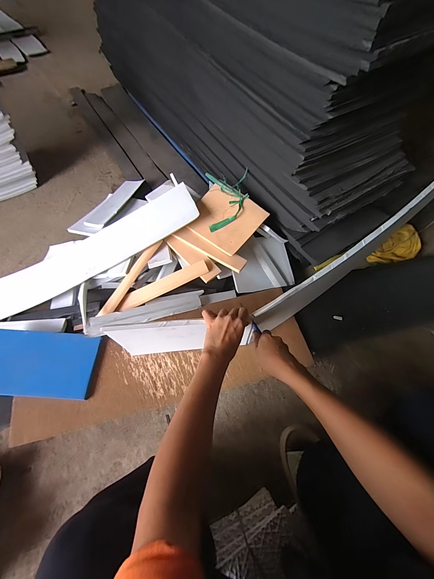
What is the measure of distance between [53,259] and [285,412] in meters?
0.847

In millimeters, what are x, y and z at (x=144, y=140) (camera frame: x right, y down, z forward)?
(-343, -698, 1207)

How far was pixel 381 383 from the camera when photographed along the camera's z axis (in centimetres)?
69.9

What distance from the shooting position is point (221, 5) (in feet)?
1.828

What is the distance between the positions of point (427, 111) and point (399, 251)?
1184mm

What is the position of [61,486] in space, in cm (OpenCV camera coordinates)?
(-33.9, 43.0, 56.0)

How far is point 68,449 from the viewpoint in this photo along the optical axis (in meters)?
0.600

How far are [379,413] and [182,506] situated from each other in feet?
2.105

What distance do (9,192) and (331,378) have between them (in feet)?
4.355

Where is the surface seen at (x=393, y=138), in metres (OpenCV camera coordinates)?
(0.412, -0.351, 0.599)

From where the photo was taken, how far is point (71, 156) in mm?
1179

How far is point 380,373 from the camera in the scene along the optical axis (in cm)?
70.6

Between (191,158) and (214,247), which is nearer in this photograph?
(214,247)

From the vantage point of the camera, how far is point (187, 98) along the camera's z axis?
89.5cm

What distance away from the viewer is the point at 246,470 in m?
0.590

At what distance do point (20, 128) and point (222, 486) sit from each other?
1724 mm

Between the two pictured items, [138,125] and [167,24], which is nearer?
[167,24]

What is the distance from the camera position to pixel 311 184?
0.571 metres

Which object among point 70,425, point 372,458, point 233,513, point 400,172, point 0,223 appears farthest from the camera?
point 0,223

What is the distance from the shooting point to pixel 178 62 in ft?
2.750

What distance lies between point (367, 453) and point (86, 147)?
1.480 meters

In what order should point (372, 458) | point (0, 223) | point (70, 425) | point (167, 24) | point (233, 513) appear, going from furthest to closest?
point (0, 223), point (167, 24), point (70, 425), point (233, 513), point (372, 458)

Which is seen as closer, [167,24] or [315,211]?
[315,211]
